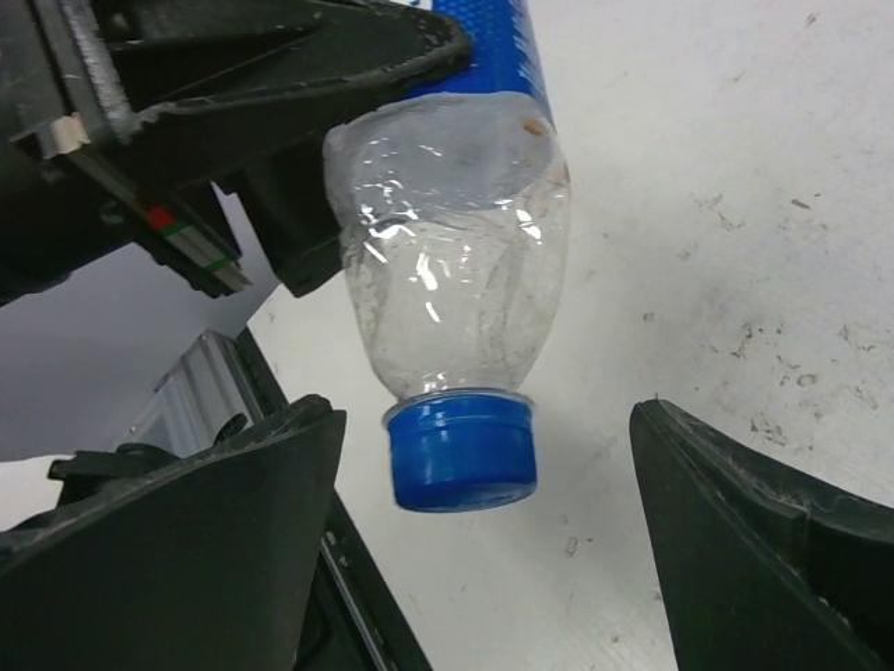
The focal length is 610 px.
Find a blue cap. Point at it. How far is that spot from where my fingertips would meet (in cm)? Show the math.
Where the fingertips would meet: pixel (484, 409), depth ≈ 14.9 cm
Blue cap: pixel (463, 439), depth ≈ 11.9 cm
Ahead = object depth − fingertip depth = 11.9 − 14.9 = -3.0 cm
Right of the fingertips ≈ -0.4 cm
Down from the fingertips ≈ 0.2 cm
Total distance = √(ahead² + right² + down²) = √((-3.0)² + (-0.4)² + 0.2²) = 3.0 cm
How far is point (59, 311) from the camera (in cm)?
56.2
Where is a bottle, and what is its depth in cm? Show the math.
Position in the image: (446, 168)
Edges: (426, 88), (518, 499)
Span in pixels = √((518 − 426)² + (499 − 88)²) = 421 px
Actual span ≈ 9.8 cm
Distance = focal length × actual span ÷ span in pixels = 610 × 9.8 ÷ 421 = 14.2 cm
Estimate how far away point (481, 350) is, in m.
0.128
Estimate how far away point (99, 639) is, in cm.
6.1
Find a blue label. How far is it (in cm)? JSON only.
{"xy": [507, 70], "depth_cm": 15.5}
